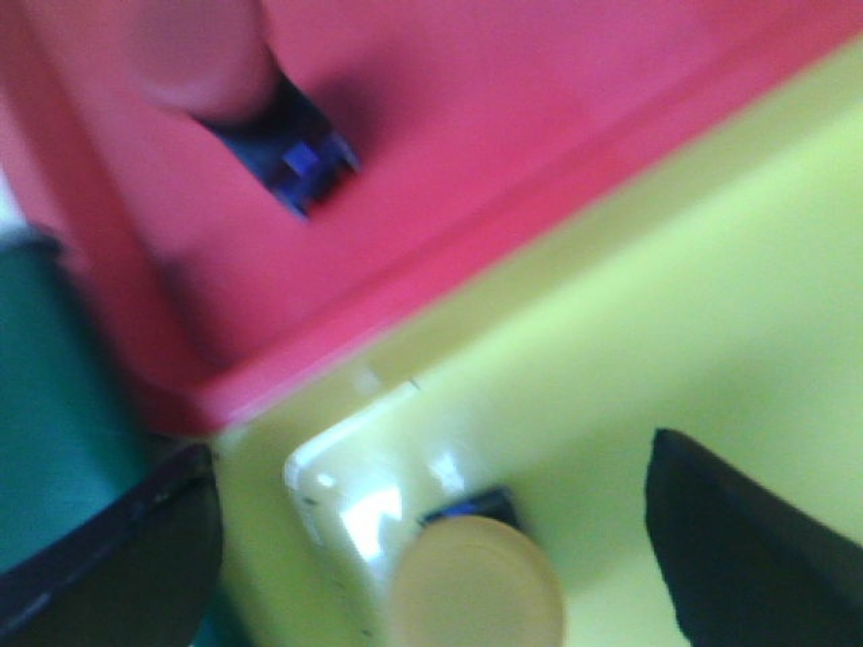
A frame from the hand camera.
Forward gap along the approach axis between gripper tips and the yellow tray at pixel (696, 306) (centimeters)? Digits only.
10.3
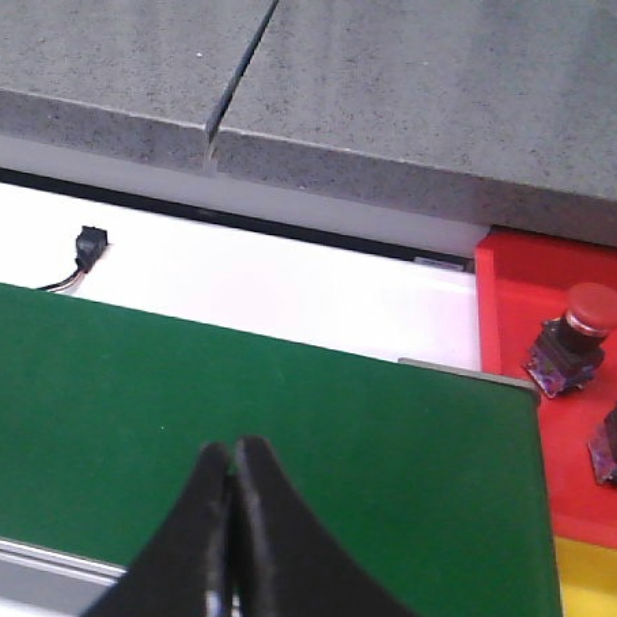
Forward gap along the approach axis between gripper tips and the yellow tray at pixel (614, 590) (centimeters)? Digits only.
19.1
